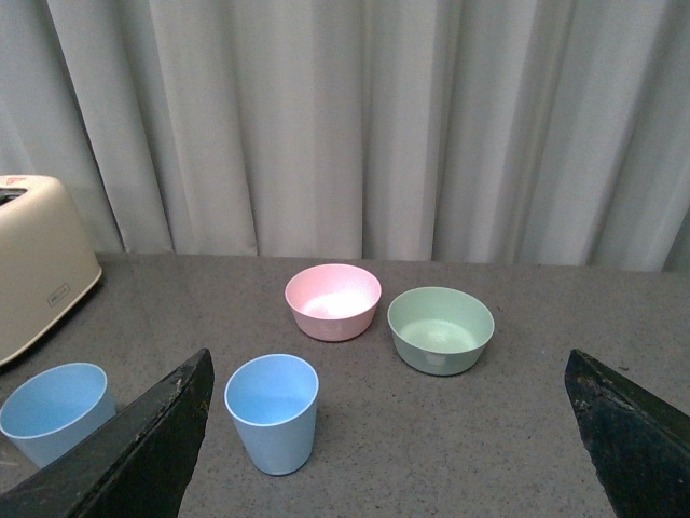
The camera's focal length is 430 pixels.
What's the depth of the surface at (394, 219) in this frame? No need to be exact.
Its depth is about 0.67m.
Depth to the surface at (4, 91), please. No need to be exact.
That's 0.56m.
Is the separation between the surface at (79, 155) and the camera under 0.9m?
yes
Farther one, the surface at (60, 473) or the surface at (553, 214)?
The surface at (553, 214) is more distant.
Determine the distance from the surface at (60, 473) to the surface at (79, 155). No need to be exact.
About 0.69m apart.
In three-dimensional space, how far apart are the surface at (663, 228) and the surface at (4, 91)? No need to be exact.
My estimate is 0.94m.
i need the depth for the surface at (663, 228)
No need to be exact.
It's about 0.63m away.
From the surface at (333, 23), how far is the surface at (394, 219)? No need to be exact.
I get 0.28m.
